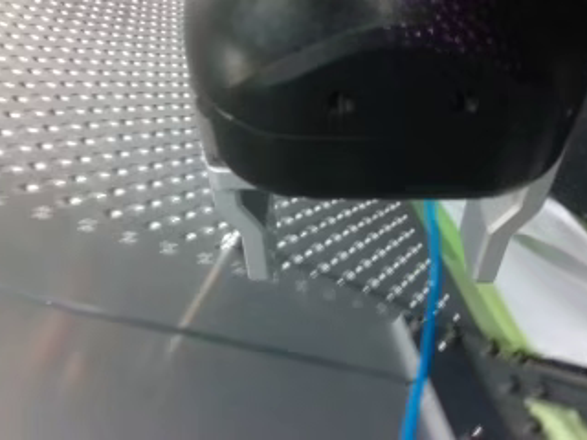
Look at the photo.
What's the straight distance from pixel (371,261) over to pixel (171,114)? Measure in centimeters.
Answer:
About 17.9 centimeters apart.
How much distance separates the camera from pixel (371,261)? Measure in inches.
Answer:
It's about 15.3 inches away.
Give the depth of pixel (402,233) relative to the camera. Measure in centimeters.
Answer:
Around 45.5 centimeters.
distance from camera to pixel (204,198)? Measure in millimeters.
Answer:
Roughly 347 millimeters.
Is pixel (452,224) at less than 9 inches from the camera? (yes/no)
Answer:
No
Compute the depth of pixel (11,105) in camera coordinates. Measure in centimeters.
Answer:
32.5 centimeters.
